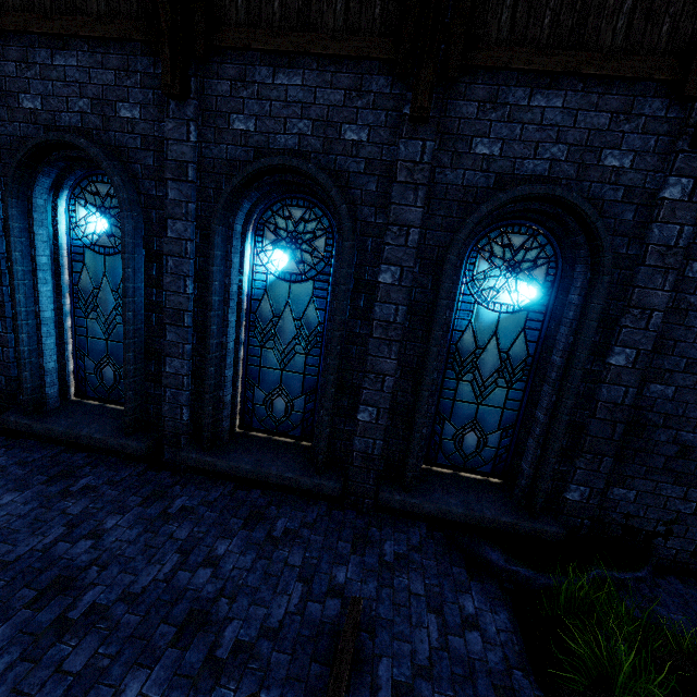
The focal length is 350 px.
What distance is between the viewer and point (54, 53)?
452 cm

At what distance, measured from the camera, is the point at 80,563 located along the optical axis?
12.7 feet

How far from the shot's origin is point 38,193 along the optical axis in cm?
495

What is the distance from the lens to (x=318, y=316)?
519 cm

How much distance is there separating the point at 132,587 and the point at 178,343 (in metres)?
2.96

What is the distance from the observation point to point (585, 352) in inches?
163

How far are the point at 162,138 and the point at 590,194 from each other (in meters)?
5.35

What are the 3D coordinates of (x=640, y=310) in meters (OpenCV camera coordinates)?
(3.50, -0.45, 4.17)

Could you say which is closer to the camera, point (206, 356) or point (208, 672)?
point (208, 672)

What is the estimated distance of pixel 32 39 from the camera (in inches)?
178

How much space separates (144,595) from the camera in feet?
11.9

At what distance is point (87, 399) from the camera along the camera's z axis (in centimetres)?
606

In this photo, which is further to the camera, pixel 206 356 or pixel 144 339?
pixel 144 339

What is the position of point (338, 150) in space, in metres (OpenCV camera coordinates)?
(-0.13, -2.44, 4.30)

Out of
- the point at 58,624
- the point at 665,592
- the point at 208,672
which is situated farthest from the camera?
the point at 665,592

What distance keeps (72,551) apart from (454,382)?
5189 mm

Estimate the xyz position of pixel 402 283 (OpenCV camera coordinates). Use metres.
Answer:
(0.69, -0.83, 4.48)

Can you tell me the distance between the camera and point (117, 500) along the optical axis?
485cm

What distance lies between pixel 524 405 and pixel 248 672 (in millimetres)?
4454

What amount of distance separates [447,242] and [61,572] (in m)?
5.73

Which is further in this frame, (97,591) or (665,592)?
(665,592)

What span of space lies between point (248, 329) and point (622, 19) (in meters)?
5.67

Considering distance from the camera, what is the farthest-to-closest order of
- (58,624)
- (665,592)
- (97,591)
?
(665,592), (97,591), (58,624)
